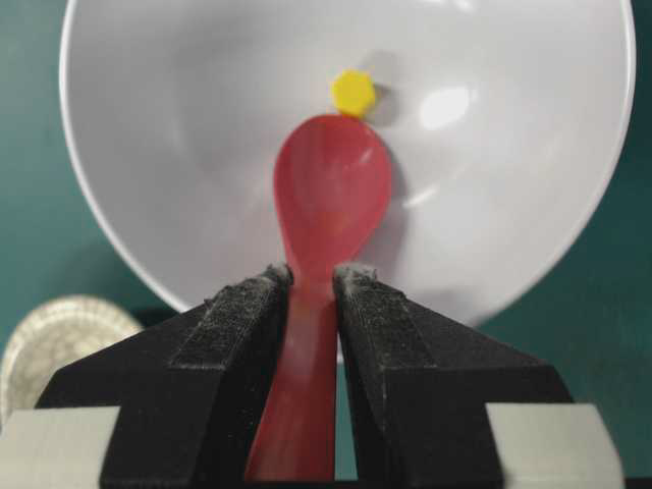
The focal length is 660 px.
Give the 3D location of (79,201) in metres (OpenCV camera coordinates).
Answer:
(-0.092, -0.020, 0.252)

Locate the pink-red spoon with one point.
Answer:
(334, 194)

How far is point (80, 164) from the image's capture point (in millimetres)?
186

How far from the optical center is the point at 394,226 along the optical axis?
8.31 inches

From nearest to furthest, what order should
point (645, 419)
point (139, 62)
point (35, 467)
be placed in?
point (35, 467), point (139, 62), point (645, 419)

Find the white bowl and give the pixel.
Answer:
[182, 152]

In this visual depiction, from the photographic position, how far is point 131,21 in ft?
0.646

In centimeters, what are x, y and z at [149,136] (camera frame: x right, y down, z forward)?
(-5.3, -3.6, 20.4)

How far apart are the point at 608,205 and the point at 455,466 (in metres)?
0.177

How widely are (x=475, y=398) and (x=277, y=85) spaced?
0.551ft

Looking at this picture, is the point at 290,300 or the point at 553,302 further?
the point at 553,302

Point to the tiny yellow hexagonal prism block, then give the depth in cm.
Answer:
[354,94], 21.0 cm

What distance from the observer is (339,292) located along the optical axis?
0.437ft

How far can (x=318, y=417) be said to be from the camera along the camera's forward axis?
0.378 ft

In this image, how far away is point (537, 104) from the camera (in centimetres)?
19.1

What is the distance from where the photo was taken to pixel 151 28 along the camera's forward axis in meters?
0.202

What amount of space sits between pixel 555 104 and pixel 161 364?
0.459 feet

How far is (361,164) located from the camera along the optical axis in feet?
0.652

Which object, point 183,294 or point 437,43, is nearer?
point 183,294
